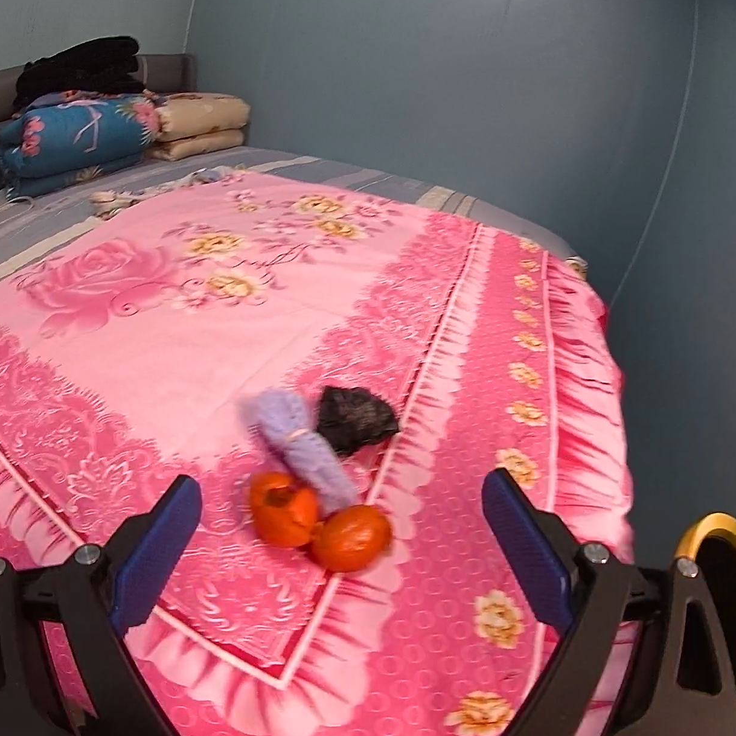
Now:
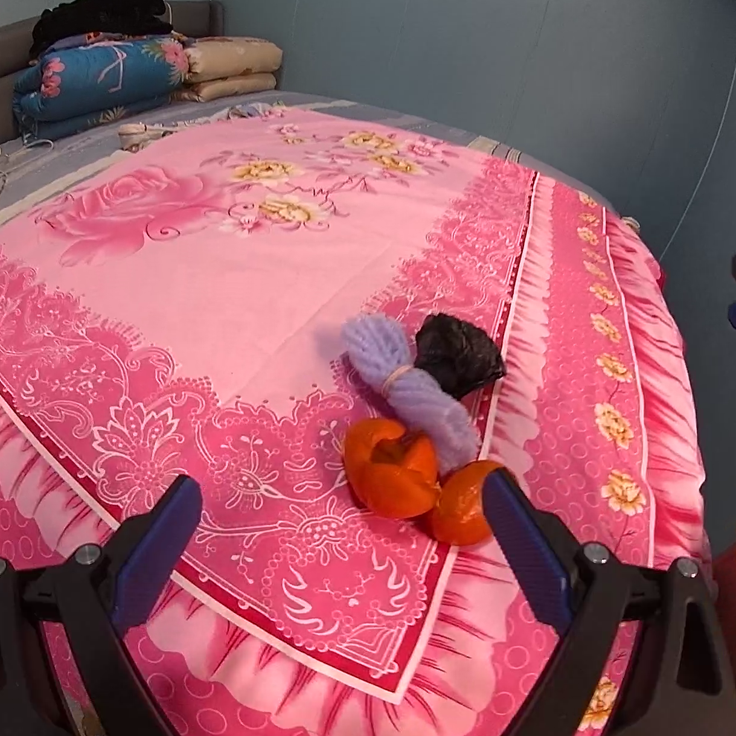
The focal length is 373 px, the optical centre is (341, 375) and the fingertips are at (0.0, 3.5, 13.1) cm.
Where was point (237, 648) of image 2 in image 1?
[167, 638]
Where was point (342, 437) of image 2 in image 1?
[250, 486]
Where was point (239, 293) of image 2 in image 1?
[183, 366]
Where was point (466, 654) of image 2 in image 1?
[342, 658]
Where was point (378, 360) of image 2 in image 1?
[279, 426]
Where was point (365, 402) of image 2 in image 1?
[273, 458]
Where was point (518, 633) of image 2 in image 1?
[392, 645]
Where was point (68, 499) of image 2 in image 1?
[49, 527]
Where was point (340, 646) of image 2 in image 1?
[239, 640]
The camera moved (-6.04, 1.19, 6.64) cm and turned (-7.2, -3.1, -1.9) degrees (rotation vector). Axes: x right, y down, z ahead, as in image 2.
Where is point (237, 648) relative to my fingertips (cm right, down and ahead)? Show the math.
Same point in image 1: (167, 638)
Lens distortion: too large to triangulate
Depth ≈ 14.4 cm
Right of the camera ≈ -5.2 cm
Down from the camera ≈ 13.7 cm
Offset = (right, down, depth) - fingertips = (-5.2, 13.7, 14.4) - (0.0, 3.5, 13.1) = (-5.2, 10.2, 1.3) cm
If I closed now, would that point be between the fingertips? no
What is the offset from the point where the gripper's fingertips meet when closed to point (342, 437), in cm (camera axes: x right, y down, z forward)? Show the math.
Same point in image 1: (250, 486)
Lens distortion: too large to triangulate
Depth ≈ 24.0 cm
Right of the camera = (x - centre x) * depth / focal length = (342 - 341) * 24.0 / 373 = 0.1 cm
Down from the camera = (y - centre y) * depth / focal length = (437 - 375) * 24.0 / 373 = 4.0 cm
Offset = (right, down, depth) - fingertips = (0.1, 4.0, 24.0) - (0.0, 3.5, 13.1) = (0.1, 0.5, 10.9) cm
If I closed now, would that point be between the fingertips? no
